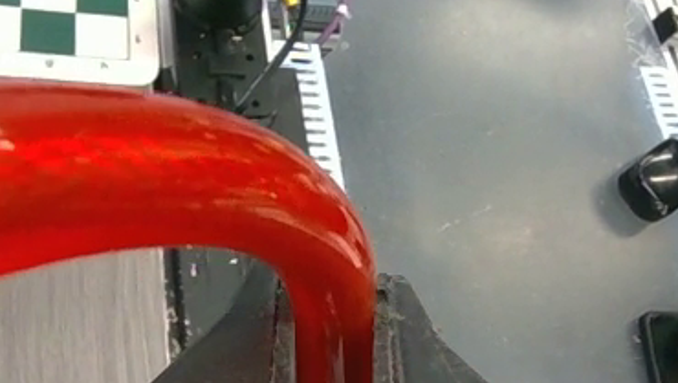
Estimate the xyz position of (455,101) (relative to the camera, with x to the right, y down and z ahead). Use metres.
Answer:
(0.100, -0.077, 0.675)

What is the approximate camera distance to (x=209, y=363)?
0.094 m

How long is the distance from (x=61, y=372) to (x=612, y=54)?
0.577 m

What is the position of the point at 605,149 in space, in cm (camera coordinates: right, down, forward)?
(24.3, -3.8, 71.3)

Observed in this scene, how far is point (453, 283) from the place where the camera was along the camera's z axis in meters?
0.601

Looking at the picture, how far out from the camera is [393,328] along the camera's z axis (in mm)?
107

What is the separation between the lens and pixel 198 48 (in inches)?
23.48

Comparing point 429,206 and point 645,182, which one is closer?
point 429,206

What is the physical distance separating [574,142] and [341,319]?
2.104 ft

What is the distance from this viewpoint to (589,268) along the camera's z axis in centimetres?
65.0

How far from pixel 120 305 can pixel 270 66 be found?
21.2 cm

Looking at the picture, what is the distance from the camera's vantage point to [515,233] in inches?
25.20

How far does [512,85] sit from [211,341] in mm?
638

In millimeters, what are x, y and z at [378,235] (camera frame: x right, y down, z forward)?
(30, 33, 595)

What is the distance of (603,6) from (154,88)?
0.467 m

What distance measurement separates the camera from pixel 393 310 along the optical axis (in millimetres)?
115

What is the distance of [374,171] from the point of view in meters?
0.619

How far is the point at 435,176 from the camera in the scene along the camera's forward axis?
635mm

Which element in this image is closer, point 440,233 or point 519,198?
point 440,233

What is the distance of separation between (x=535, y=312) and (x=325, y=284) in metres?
0.549
